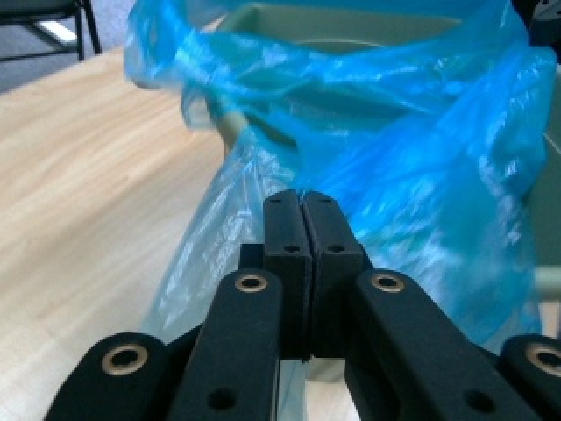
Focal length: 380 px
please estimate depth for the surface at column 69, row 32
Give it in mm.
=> The depth is 1482 millimetres.
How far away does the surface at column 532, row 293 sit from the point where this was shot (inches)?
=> It's about 4.7 inches away.
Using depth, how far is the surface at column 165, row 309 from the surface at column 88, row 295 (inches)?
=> About 2.4 inches.
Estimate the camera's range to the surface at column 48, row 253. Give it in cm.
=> Depth: 30.2 centimetres.
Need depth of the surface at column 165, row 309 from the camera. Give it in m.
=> 0.293 metres from the camera.
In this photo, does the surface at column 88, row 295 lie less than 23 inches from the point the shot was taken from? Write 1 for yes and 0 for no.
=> 1
